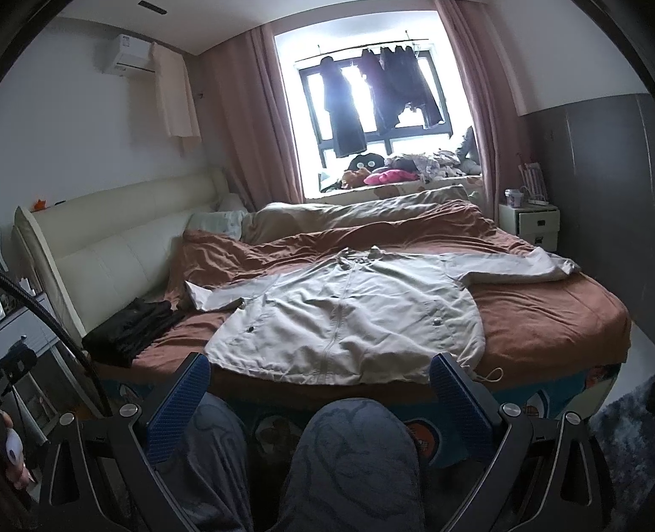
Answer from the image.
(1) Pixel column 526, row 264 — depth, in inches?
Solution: 25.6 in
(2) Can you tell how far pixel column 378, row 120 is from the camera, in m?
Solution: 2.255 m
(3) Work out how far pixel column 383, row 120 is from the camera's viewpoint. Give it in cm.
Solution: 205.0 cm
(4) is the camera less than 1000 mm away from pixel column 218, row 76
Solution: no
